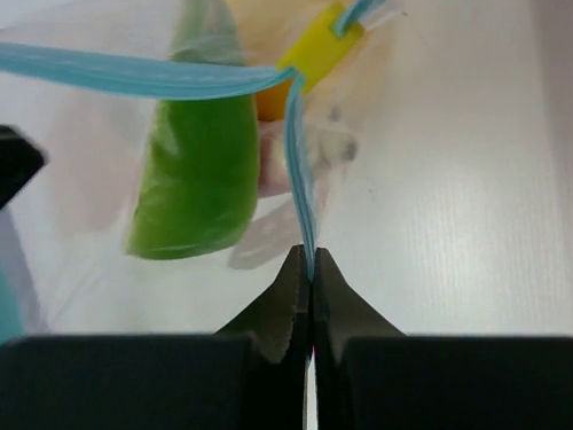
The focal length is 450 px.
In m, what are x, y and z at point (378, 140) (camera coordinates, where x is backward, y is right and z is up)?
(-0.270, 0.057, 0.046)

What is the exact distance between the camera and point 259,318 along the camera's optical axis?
0.089 metres

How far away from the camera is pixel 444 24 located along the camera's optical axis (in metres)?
0.229

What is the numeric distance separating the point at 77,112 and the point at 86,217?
0.385 feet

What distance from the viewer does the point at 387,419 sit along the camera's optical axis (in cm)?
3.0

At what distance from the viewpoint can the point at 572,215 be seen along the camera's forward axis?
0.721 feet

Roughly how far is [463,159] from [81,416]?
9.64 inches

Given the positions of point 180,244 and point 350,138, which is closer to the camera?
point 180,244

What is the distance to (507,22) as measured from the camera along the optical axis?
211 mm

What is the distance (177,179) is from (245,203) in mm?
29

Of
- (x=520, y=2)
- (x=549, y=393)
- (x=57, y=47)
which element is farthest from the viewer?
(x=57, y=47)

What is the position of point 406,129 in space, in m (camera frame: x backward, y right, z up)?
(-0.258, 0.070, 0.051)

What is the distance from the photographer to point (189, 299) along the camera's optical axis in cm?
44.6

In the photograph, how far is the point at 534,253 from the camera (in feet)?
0.777

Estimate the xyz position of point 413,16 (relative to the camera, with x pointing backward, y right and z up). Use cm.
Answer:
(-23.7, 6.9, 10.8)

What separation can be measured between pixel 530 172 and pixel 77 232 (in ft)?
1.572

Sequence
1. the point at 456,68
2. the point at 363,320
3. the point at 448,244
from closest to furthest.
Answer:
the point at 363,320 → the point at 456,68 → the point at 448,244

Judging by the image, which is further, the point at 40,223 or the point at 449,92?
the point at 40,223

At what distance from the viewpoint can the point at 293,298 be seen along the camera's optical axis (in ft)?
0.326

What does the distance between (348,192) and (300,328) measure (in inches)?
8.46

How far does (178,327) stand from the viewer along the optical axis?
47.1 cm

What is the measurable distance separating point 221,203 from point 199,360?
0.138 metres

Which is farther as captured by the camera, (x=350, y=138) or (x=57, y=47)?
(x=57, y=47)
